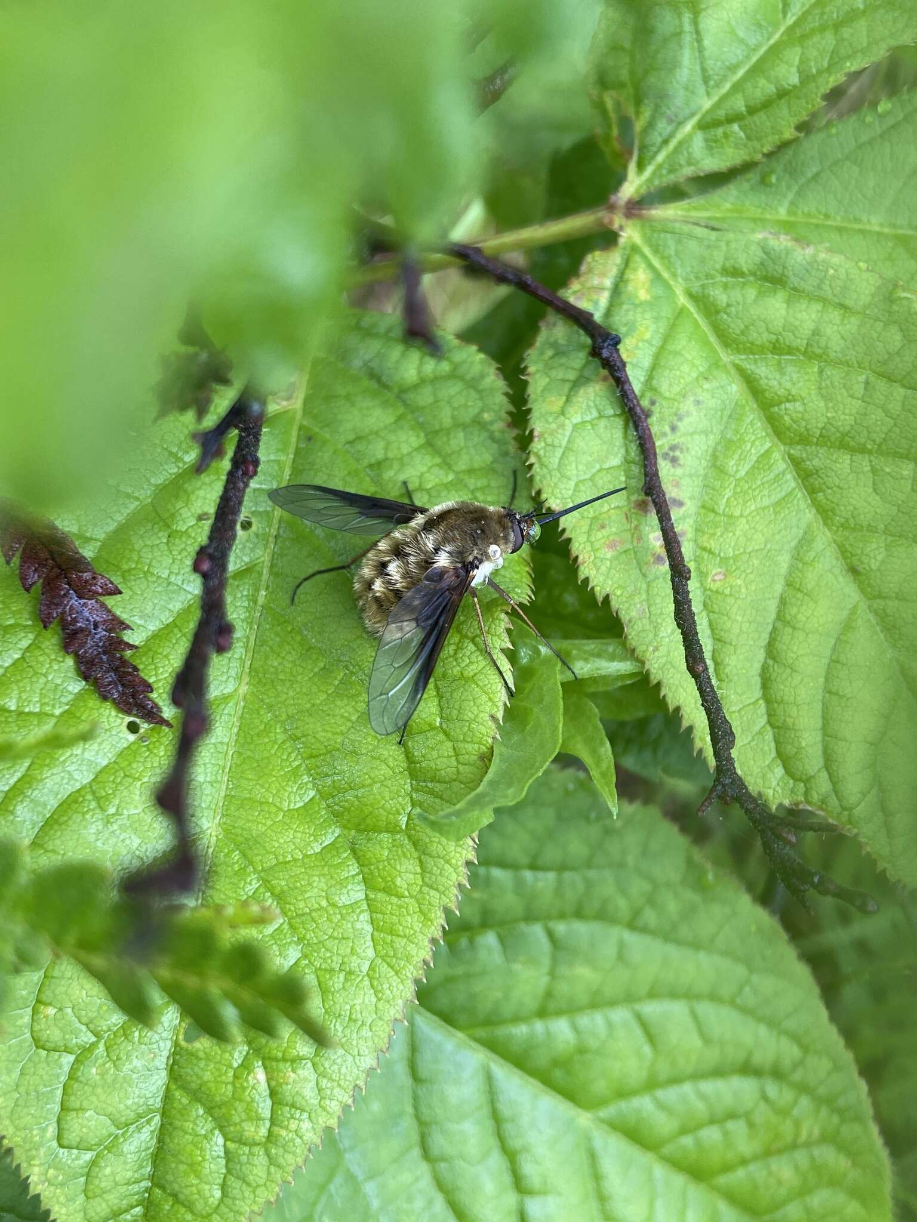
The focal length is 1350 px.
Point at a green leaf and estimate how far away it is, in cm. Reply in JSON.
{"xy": [516, 742], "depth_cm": 8.0}
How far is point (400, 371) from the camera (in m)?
0.09
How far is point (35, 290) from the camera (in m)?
0.04
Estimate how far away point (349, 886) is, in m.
0.07
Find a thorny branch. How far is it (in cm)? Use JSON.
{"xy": [685, 610], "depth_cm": 8.1}
